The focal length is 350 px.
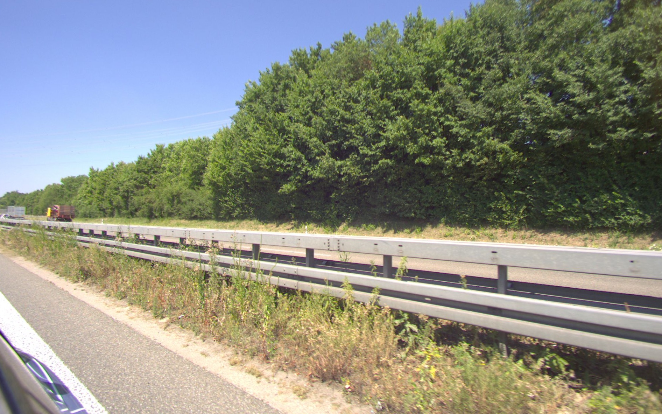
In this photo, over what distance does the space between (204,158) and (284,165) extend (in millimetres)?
27008

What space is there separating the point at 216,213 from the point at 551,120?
39.5 metres

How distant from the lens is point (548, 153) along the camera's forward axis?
70.2 ft

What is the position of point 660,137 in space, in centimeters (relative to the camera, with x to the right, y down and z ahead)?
(1782, -364, 1915)

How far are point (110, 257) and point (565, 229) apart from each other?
2359 cm

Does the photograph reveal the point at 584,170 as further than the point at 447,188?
No

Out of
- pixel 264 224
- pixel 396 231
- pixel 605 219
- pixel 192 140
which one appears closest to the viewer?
pixel 605 219

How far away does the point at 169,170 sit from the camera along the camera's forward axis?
2626 inches

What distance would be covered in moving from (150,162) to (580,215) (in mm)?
74649

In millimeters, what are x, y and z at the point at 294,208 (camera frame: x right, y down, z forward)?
(-3845, 149, 36186)

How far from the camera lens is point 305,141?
31.4m

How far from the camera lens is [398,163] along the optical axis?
2833 centimetres

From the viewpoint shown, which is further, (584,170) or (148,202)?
(148,202)

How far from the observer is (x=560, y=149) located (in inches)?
890

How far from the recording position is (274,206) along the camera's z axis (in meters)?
39.8

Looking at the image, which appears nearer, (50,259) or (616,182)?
(50,259)

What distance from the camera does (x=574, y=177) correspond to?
70.2 feet

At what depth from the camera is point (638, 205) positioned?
745 inches

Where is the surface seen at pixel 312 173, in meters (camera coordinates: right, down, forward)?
(-1.74, -2.97, 31.79)

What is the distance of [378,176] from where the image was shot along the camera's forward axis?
28.1 metres

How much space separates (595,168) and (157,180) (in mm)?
66213

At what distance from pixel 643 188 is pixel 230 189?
3844 centimetres

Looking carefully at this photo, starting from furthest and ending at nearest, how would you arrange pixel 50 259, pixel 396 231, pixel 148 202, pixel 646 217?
pixel 148 202
pixel 396 231
pixel 646 217
pixel 50 259
